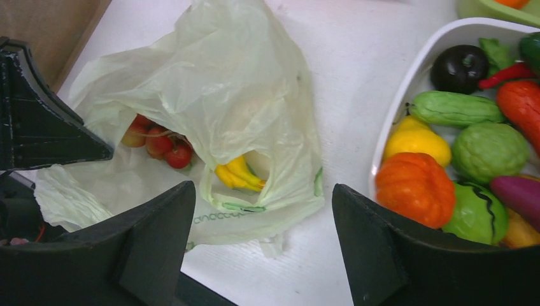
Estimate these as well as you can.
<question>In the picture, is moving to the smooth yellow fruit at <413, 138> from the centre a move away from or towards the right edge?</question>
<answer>Towards</answer>
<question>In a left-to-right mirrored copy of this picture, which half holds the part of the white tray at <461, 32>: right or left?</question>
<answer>Left</answer>
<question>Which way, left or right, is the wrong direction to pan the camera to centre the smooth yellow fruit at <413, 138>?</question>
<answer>Left</answer>
